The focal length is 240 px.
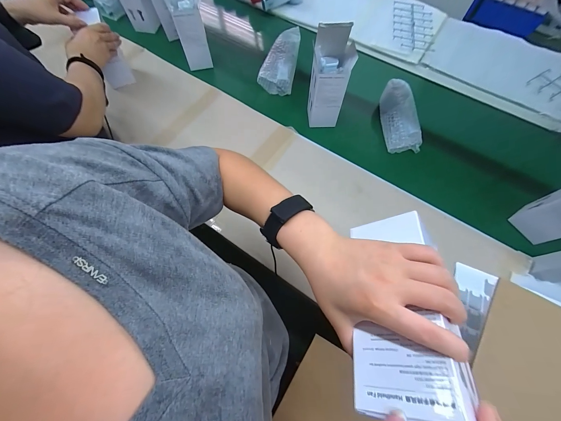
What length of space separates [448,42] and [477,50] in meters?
0.095

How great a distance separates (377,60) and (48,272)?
3.168 feet

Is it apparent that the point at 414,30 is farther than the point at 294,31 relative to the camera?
Yes

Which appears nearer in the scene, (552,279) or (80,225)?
(80,225)

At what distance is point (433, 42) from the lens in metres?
0.799

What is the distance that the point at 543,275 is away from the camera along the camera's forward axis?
0.490 metres

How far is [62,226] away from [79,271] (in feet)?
0.094

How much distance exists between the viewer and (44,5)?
52.7 cm

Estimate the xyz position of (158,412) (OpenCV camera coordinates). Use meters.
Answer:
(-0.074, 0.123, 0.148)

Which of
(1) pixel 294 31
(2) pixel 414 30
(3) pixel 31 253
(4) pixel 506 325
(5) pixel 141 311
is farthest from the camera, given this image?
(2) pixel 414 30

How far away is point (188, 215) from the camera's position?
25.1cm

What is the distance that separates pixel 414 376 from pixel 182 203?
0.764 feet

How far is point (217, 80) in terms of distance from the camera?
2.543 feet

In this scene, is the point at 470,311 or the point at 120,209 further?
the point at 470,311

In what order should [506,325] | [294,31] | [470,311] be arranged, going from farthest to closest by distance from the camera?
[294,31] > [506,325] > [470,311]

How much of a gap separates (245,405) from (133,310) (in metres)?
0.112

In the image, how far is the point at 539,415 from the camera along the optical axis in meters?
0.472

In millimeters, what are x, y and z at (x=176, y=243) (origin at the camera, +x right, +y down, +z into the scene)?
(-82, 26, 191)

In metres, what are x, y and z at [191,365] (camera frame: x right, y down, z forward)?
(-0.063, 0.109, 0.170)

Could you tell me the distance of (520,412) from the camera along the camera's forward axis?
1.601 ft

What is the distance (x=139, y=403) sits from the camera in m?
0.142

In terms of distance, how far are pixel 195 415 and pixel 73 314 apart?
0.332 feet

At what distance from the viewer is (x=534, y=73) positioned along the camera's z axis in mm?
744
